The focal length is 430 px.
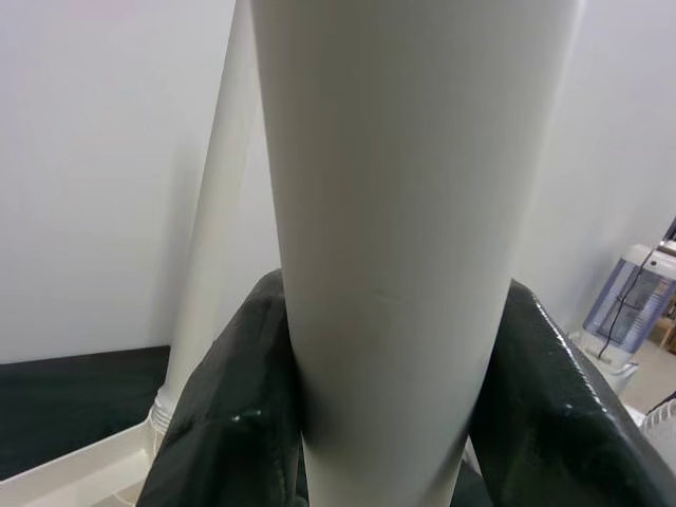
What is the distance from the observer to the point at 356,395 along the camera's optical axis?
0.06m

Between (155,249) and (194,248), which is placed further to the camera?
(155,249)

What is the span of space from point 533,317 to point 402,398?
23mm

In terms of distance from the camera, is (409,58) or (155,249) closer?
(409,58)

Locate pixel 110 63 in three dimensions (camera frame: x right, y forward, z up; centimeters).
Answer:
(-19.2, 36.4, 15.7)

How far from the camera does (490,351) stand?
2.52 inches

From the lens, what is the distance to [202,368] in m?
0.06

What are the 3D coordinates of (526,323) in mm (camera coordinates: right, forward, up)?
(27, 63, -11)

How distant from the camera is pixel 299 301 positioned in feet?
0.20

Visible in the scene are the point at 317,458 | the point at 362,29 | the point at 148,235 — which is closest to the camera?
the point at 362,29

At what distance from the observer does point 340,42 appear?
0.05 metres

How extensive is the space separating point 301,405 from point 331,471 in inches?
0.52

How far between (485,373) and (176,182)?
0.42 metres

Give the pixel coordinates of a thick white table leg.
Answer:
(401, 231)

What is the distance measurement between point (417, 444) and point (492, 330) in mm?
21

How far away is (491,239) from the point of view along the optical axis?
2.17 inches

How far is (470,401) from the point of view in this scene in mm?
66

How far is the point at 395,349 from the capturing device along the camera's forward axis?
5.7cm
